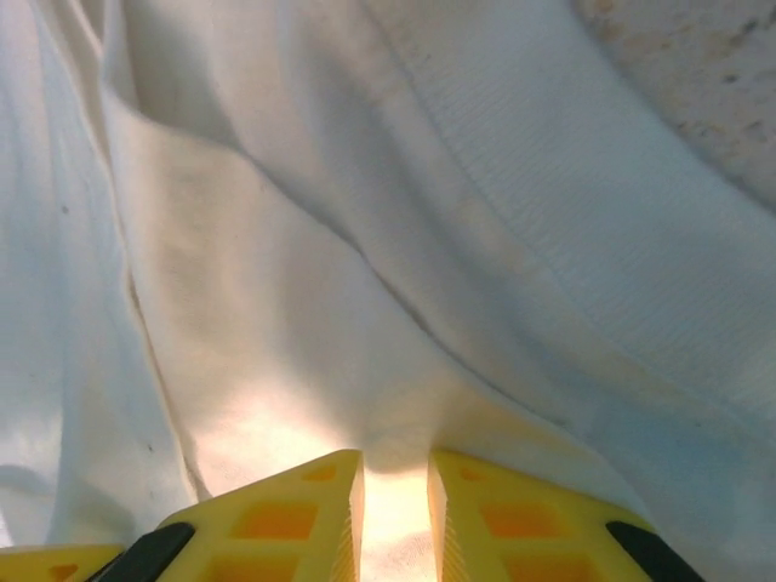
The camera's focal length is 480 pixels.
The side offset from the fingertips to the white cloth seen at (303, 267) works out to 0.018 metres to the left.
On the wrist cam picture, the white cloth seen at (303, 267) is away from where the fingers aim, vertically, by 0.037 metres up.
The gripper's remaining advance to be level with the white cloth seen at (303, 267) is 0.015 metres.
